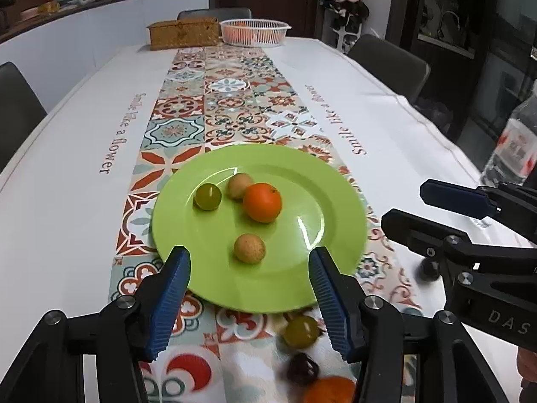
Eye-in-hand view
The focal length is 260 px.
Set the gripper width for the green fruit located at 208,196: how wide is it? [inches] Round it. about 1 in
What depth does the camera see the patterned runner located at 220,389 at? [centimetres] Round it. about 15 cm
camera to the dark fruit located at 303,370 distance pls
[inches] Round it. about 6 in
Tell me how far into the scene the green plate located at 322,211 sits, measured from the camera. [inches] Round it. about 11 in
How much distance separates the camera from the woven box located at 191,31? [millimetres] about 807 mm
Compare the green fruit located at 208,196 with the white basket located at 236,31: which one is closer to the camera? the green fruit
